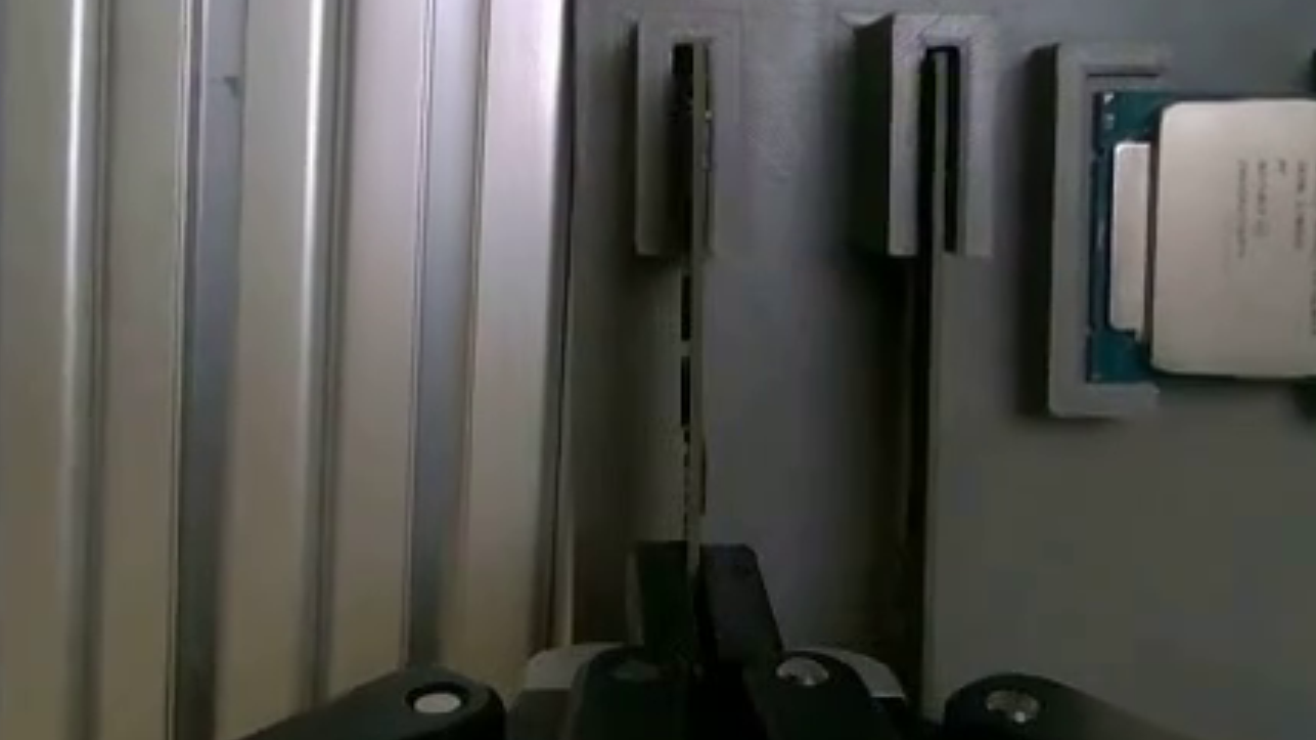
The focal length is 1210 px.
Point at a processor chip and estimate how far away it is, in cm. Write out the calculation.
Pixel: (1274, 284)
Opposite edges: (1273, 99), (1273, 376)
Size in the image = 376 − 99 = 277 px
Physical size ≈ 4.3 cm
Depth = focal length × physical size ÷ size in the image = 1210 × 4.3 ÷ 277 = 18.8 cm
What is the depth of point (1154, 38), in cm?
19.5
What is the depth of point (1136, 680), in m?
0.201
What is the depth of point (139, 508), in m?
0.204
